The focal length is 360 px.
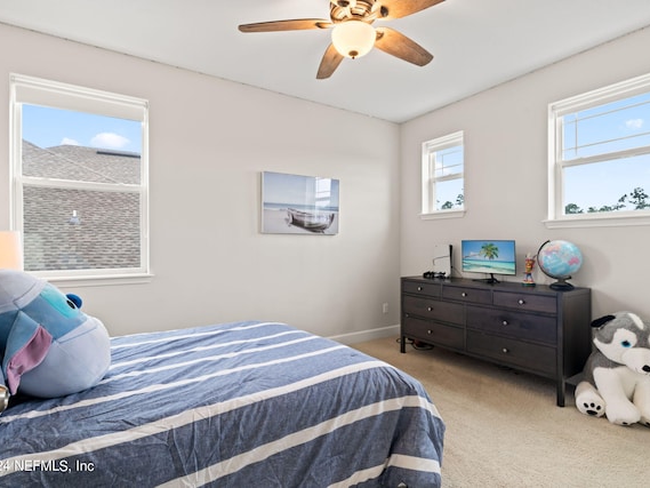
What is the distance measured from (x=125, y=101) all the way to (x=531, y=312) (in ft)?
12.0

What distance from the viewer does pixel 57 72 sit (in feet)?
9.02

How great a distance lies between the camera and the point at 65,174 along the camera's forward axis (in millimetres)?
2864

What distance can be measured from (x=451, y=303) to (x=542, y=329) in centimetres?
81

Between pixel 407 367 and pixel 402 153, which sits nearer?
pixel 407 367

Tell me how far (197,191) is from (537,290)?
2.95 metres

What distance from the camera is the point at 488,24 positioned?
98.3 inches

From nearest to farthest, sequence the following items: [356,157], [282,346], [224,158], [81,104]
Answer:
1. [282,346]
2. [81,104]
3. [224,158]
4. [356,157]

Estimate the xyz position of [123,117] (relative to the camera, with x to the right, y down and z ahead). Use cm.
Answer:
(-166, -105, 303)

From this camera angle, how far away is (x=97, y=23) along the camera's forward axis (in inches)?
101

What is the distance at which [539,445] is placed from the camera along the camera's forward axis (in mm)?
2058

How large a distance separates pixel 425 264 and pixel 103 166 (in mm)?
3372

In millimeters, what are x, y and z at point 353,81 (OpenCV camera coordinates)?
(274, -1542, 3428)

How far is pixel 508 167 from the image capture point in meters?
3.40

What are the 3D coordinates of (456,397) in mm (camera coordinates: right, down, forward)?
(1001, 1165, 2727)

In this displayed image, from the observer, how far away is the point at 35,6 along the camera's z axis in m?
2.39

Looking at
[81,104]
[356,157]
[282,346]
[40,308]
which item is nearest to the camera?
[40,308]

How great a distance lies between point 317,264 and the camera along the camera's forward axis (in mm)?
3976

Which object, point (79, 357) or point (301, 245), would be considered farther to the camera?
point (301, 245)

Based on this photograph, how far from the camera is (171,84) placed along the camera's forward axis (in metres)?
3.17

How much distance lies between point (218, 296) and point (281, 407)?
2241 mm

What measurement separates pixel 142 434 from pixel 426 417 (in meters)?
1.10
